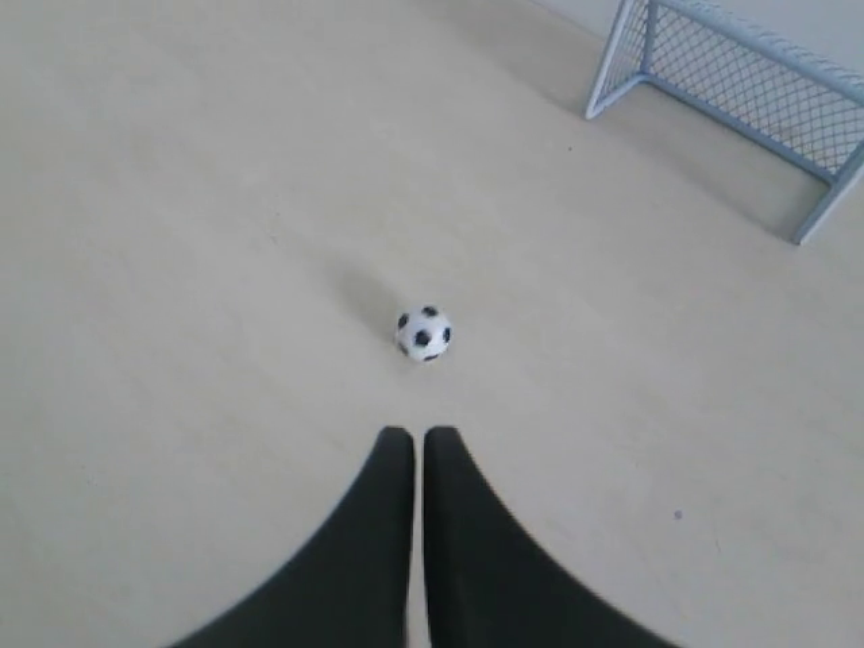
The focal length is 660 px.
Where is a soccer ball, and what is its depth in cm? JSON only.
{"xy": [424, 327], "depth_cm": 42.9}
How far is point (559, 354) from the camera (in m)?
0.45
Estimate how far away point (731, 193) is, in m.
0.55
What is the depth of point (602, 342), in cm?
45.6
